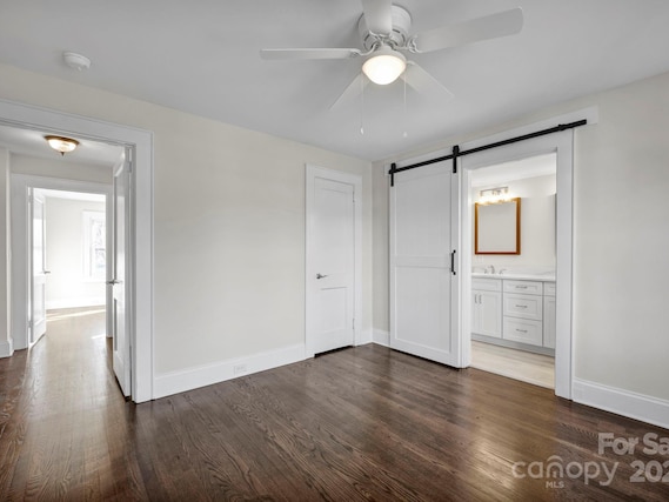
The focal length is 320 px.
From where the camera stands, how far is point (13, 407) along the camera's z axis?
2685mm

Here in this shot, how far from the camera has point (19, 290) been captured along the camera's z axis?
429 cm

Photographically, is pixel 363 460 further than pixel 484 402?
No

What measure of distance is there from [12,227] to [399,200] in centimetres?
496

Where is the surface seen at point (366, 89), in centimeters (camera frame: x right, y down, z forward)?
(25, -126, 254)

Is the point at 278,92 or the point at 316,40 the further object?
the point at 278,92

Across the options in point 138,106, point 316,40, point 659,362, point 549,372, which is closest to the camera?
point 316,40

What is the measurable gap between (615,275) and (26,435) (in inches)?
175

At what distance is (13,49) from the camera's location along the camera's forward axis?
6.87 ft

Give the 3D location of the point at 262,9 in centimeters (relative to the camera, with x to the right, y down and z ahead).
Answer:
(-37, -125, 170)

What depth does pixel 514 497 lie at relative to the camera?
1.62 metres

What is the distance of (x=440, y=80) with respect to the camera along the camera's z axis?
2.37m

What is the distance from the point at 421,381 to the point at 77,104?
12.2 ft

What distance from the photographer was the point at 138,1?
1670mm

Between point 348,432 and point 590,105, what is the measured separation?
10.4ft

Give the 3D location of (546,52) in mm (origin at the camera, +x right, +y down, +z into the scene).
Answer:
(1343, -1260, 2019)

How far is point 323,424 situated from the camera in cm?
238

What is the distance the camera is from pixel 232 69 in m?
2.29

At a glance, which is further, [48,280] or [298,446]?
[48,280]

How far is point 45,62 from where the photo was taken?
2.24m

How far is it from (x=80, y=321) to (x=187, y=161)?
493 cm

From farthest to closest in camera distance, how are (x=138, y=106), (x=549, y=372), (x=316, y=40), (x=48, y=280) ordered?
1. (x=48, y=280)
2. (x=549, y=372)
3. (x=138, y=106)
4. (x=316, y=40)

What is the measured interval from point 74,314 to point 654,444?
28.6 ft
